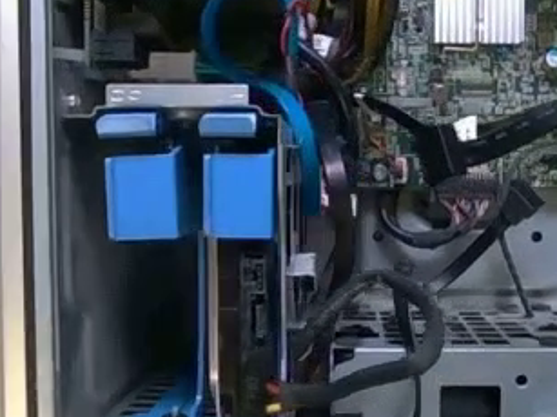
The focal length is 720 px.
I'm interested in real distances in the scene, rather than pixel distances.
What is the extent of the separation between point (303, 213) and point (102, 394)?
0.101 m

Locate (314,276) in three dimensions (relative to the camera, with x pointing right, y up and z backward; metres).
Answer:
(0.015, -0.027, -0.279)

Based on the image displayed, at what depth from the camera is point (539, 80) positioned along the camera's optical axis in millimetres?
342

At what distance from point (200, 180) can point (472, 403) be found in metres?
0.138

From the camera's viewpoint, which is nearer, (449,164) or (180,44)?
(180,44)

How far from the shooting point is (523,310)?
0.352m

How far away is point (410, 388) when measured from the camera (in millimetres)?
270

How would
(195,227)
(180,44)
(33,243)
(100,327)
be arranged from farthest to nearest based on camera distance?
1. (180,44)
2. (100,327)
3. (195,227)
4. (33,243)

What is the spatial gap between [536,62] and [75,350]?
9.72 inches

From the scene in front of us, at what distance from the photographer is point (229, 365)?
229 millimetres

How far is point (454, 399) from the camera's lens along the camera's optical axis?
0.906 ft

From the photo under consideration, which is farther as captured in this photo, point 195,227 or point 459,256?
point 459,256

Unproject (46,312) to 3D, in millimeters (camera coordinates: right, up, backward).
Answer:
(-68, -31, -217)

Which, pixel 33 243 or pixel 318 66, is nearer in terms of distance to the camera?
pixel 33 243

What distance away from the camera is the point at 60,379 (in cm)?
22.8

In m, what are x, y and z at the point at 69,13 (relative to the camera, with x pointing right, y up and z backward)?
(-0.066, 0.062, -0.237)

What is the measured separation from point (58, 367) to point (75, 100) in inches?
3.29

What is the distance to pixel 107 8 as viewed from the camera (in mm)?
251

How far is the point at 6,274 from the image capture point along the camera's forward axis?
39.4 centimetres

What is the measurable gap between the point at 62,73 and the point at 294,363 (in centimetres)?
12.3

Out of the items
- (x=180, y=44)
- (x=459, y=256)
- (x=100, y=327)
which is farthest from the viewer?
(x=459, y=256)

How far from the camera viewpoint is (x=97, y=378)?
267 millimetres

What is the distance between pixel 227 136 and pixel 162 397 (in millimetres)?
121
